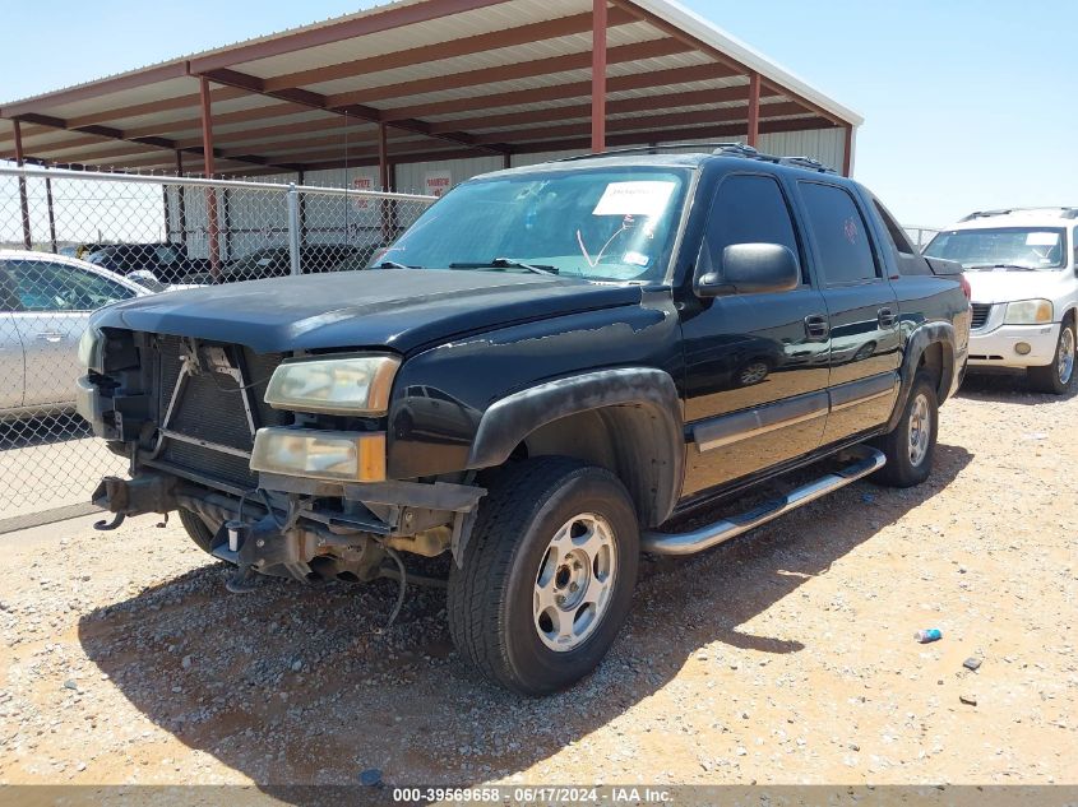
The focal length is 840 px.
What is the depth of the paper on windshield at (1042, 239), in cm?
1009.4
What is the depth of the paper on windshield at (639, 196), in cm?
360.7
